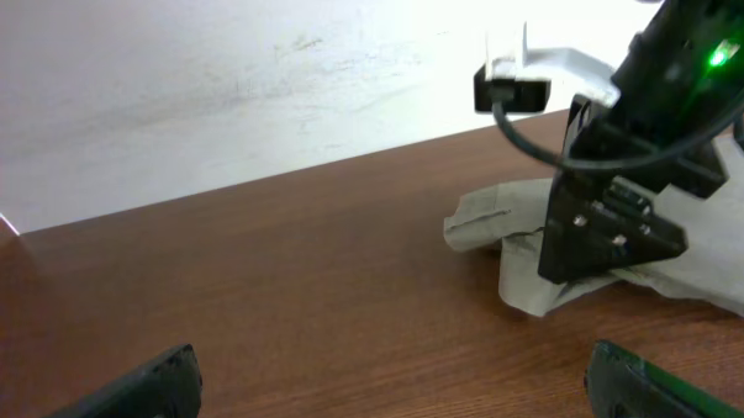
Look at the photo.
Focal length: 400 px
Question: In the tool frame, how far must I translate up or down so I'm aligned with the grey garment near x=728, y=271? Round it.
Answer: Go 9 cm down.

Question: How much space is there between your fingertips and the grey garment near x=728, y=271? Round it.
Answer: That's about 31 cm.

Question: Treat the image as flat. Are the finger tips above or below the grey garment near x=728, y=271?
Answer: In the image, the finger tips are below the grey garment near x=728, y=271.

